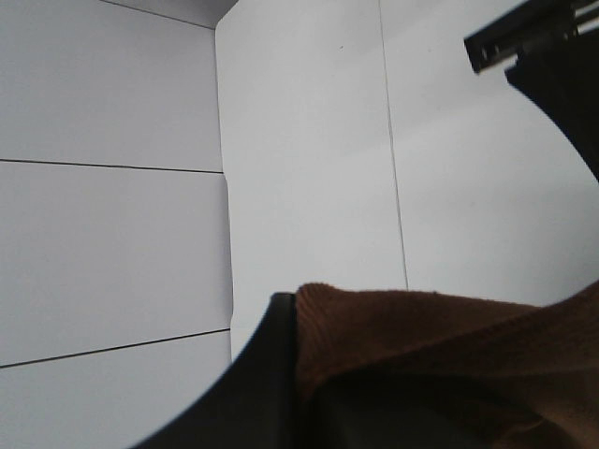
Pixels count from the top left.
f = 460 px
1. Tell me the distance from the viewpoint to the point at (x=330, y=63). No need to be exact. Don't use digits.
Eighty-five centimetres
2. Please tell me the depth of the point at (x=223, y=298) as seen from the camera. No need to be exact. Don't use digits.
One hundred fifteen centimetres
3. What depth does the camera see the point at (x=265, y=278) at? No need to be exact. Don't use digits.
One hundred four centimetres
4. At what distance from the camera does the point at (x=182, y=267) appear? No need to be exact. Don't use digits.
One hundred ten centimetres
5. Which lies at the greater depth: the point at (x=454, y=18) or the point at (x=80, y=347)?
The point at (x=80, y=347)
6. Range to the point at (x=197, y=427)? No need to be exact. Don't use digits.
Six centimetres
7. Say how far the point at (x=454, y=18) is from the point at (x=197, y=427). No need to be exact. Don't use digits.
Sixty-eight centimetres
